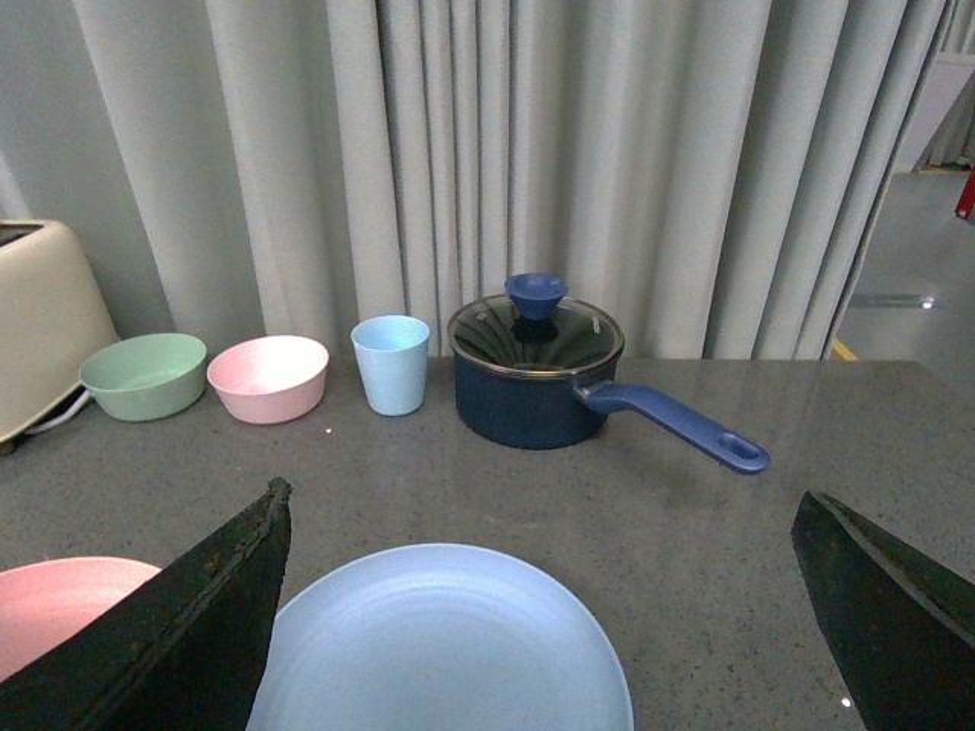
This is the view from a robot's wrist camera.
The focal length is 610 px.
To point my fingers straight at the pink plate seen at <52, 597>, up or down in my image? down
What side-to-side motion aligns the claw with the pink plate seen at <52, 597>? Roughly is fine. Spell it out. twenty-nine centimetres left
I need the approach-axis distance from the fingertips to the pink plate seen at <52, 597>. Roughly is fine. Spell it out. nineteen centimetres
